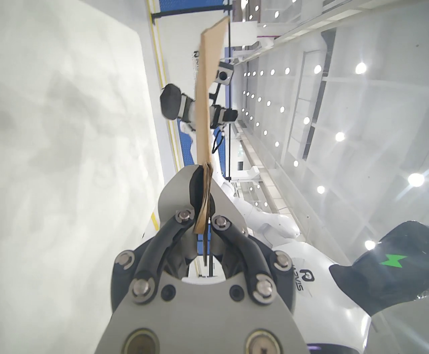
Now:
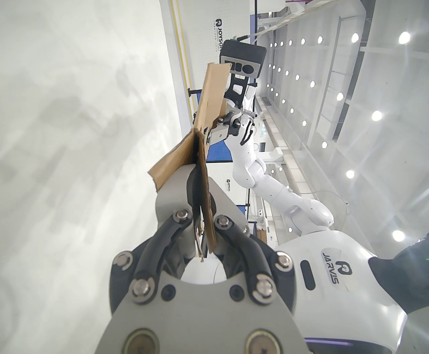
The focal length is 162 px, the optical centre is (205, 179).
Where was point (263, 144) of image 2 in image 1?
[241, 163]
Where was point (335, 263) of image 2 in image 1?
[299, 271]
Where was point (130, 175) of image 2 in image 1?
[107, 196]
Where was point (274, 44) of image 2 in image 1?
[247, 73]
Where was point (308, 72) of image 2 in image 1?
[278, 99]
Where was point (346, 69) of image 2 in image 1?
[310, 97]
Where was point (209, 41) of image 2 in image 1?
[188, 69]
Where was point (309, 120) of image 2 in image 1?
[281, 141]
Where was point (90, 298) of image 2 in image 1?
[66, 317]
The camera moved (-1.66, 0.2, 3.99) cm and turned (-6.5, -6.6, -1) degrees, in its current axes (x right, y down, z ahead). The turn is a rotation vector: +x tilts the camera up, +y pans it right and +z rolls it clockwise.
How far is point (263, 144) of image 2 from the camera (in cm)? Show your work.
Same point in image 1: (241, 163)
Lens distortion: small
Without the rotation = (241, 163) rotated by (6.5, 6.6, 1) degrees = (263, 144)
Parallax in x = 263 - 263 = 0 px, too small to triangulate
Depth ≈ 644.6 cm
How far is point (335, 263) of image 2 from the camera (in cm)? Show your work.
Same point in image 1: (299, 271)
Lens distortion: too large to triangulate
Depth ≈ 35.0 cm
